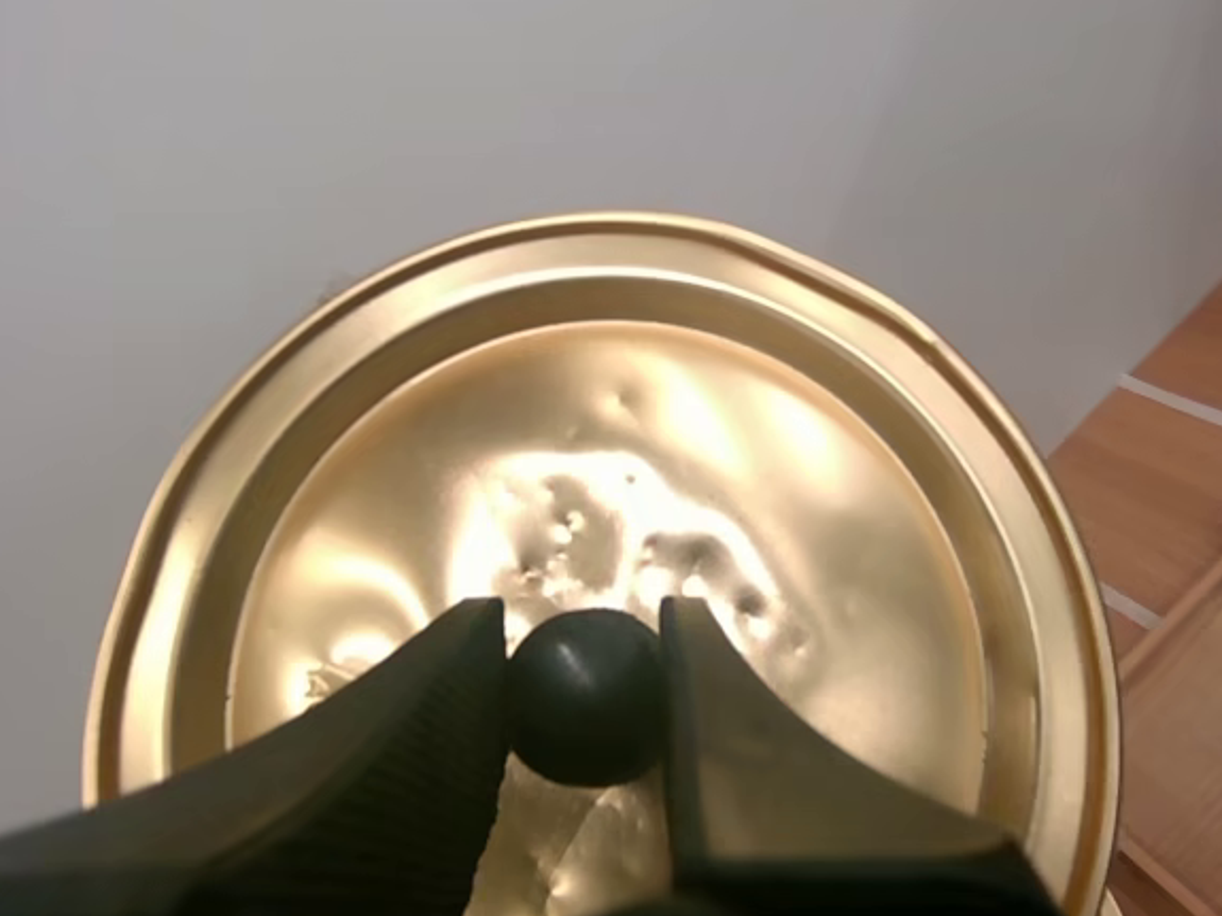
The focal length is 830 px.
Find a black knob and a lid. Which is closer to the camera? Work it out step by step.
Black knob: pixel (587, 702), depth ≈ 11.8 cm
Lid: pixel (613, 449), depth ≈ 14.9 cm
Depths: 11.8 < 14.9
Answer: black knob
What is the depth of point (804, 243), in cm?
42.9
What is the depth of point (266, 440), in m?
0.14
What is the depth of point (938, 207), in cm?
47.1
